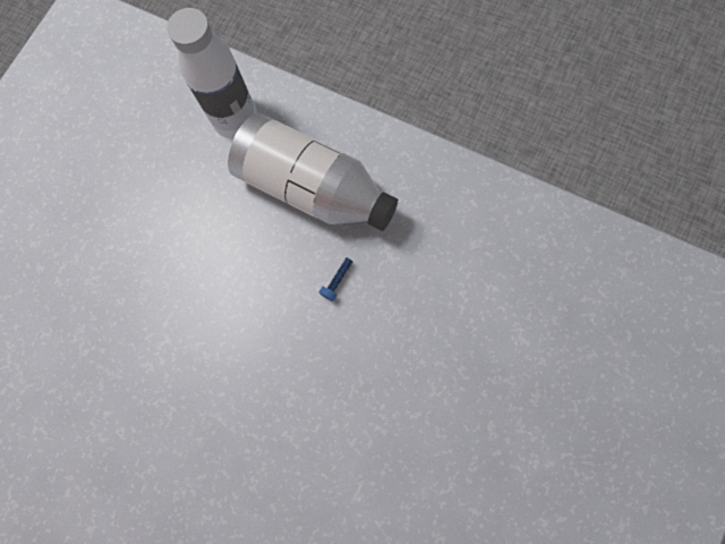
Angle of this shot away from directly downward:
16°
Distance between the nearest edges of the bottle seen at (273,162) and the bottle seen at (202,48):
17mm
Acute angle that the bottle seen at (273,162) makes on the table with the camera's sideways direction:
29°
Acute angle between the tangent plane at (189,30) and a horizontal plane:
0°
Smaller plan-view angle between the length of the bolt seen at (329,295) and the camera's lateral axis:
58°
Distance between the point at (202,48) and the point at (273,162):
102mm
